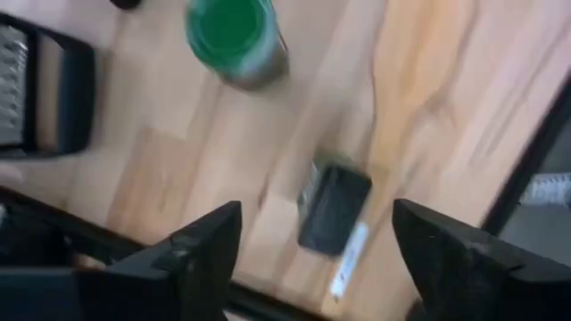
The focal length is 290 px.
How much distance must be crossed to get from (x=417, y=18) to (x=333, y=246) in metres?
0.190

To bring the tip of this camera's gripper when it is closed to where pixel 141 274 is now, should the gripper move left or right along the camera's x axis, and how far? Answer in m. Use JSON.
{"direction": "left", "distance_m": 0.039}

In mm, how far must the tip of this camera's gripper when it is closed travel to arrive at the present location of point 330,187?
67

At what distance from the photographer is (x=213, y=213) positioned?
0.093 metres

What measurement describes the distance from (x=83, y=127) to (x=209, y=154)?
10.4 cm

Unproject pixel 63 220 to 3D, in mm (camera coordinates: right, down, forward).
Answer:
(-204, 52, 261)

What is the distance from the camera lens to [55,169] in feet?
0.865

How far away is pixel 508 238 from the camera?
0.261 metres

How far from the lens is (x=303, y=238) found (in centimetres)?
18.2

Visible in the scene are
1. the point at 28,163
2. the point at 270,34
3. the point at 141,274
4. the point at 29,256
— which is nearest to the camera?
the point at 141,274

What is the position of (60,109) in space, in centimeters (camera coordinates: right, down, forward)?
(-17.7, -4.2, 22.3)

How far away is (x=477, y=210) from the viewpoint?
0.258 m

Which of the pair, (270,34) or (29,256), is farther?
(29,256)

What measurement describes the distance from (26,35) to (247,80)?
209mm

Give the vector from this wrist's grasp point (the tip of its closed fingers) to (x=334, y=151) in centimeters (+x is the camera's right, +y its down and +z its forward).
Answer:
(3.1, -3.0, 14.3)

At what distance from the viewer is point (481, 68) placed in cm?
23.6

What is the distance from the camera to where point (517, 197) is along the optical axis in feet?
0.834

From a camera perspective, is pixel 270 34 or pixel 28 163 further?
pixel 28 163

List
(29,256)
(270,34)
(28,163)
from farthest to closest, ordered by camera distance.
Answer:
1. (28,163)
2. (29,256)
3. (270,34)

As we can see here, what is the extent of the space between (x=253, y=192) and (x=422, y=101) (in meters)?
0.165

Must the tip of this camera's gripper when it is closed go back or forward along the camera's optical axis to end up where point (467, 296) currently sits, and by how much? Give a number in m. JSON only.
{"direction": "back", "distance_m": 0.042}

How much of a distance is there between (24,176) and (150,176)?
120mm

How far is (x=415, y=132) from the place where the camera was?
247 mm

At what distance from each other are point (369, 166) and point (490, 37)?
0.141 m

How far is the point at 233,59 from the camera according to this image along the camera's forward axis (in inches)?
5.34

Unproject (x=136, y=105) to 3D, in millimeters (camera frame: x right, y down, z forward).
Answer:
(-131, -50, 251)
